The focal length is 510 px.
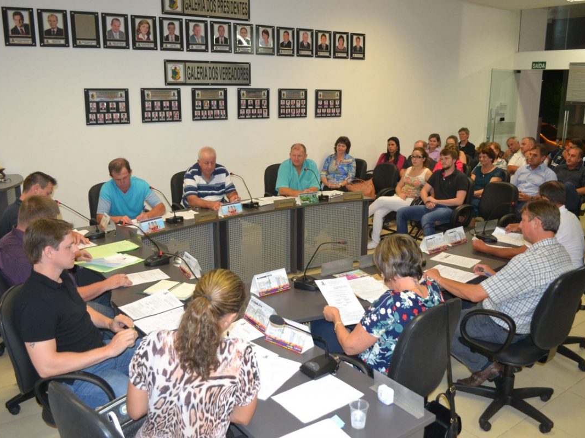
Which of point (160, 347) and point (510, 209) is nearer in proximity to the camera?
point (160, 347)

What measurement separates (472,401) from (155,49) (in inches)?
183

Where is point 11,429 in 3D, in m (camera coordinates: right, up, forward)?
(-1.55, -1.16, 2.82)

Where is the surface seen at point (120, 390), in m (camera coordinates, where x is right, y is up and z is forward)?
(-0.73, -0.74, 2.19)

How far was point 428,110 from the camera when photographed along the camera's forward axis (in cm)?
849

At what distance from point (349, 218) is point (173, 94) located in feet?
8.01

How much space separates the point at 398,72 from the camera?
25.9ft

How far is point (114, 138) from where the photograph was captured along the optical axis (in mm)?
5514

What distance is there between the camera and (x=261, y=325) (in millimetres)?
2349

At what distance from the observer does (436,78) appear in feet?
27.8

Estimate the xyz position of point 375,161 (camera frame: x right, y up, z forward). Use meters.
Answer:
(1.29, 0.90, 7.91)

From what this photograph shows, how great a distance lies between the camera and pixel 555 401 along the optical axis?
3096 mm

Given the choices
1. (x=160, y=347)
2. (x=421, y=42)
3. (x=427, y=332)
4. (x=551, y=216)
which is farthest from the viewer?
(x=421, y=42)

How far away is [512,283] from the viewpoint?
2.68m

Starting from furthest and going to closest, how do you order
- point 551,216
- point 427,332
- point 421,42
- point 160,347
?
1. point 421,42
2. point 551,216
3. point 427,332
4. point 160,347

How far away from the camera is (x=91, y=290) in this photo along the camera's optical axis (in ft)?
9.11

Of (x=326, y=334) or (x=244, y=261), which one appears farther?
(x=244, y=261)

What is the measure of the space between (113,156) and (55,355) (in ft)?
12.6

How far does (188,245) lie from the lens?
14.0 ft

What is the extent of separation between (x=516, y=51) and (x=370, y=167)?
4.28 metres

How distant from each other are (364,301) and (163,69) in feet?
13.3

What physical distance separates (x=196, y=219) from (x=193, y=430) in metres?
2.74

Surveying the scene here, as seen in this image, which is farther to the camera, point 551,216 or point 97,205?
point 97,205
